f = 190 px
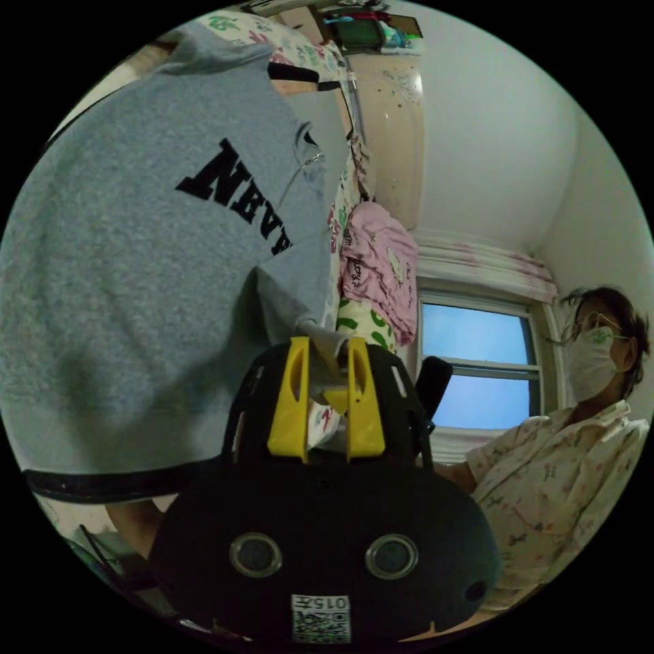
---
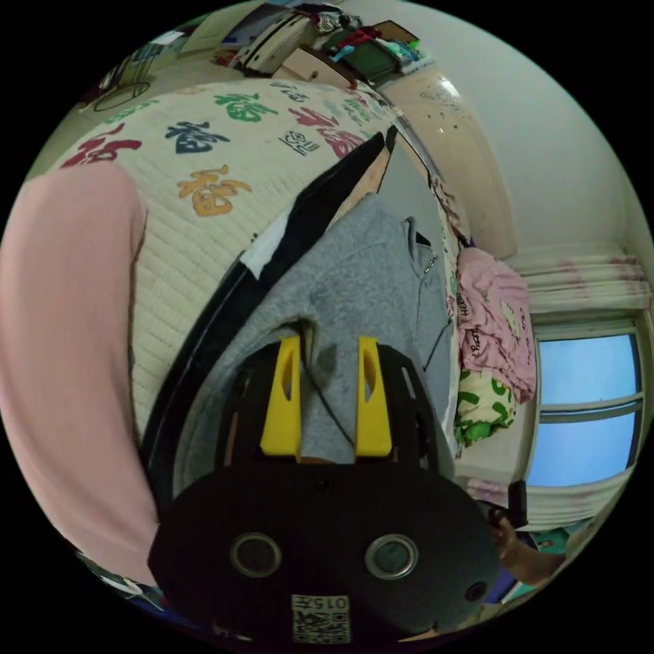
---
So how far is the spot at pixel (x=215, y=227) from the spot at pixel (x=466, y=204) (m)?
It's about 2.45 m.
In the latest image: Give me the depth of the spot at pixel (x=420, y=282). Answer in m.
Roughly 0.48 m.
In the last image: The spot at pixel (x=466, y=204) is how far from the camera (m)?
About 1.47 m from the camera.
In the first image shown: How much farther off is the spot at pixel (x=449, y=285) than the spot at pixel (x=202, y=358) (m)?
The spot at pixel (x=449, y=285) sits 1.78 m further back.
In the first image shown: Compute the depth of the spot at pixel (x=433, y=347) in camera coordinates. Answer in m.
The camera is 2.02 m from the spot at pixel (x=433, y=347).
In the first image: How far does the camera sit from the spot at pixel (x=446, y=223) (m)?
Depth: 2.13 m.
